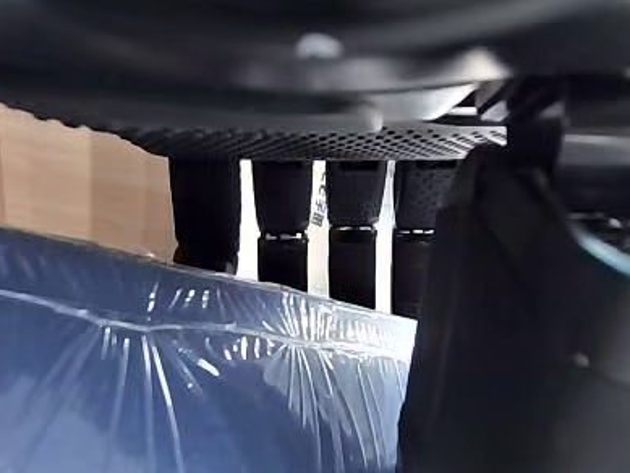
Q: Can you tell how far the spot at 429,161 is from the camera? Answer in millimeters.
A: 122
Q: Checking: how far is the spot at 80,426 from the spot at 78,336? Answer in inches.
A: 0.5
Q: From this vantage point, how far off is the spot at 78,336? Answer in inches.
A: 2.7
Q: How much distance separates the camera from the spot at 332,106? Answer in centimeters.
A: 5.6
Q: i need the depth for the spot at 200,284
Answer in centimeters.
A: 8.7
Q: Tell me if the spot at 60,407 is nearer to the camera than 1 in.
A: nope
